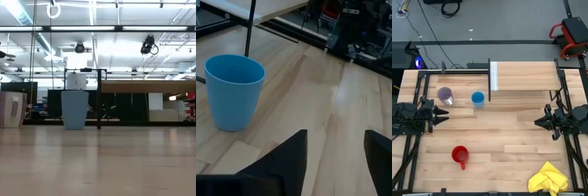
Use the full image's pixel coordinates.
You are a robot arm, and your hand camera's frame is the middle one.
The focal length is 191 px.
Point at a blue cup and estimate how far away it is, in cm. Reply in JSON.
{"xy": [236, 91], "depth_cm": 25.0}
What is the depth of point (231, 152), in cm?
27.7
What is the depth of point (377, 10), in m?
0.519
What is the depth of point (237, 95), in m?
0.255
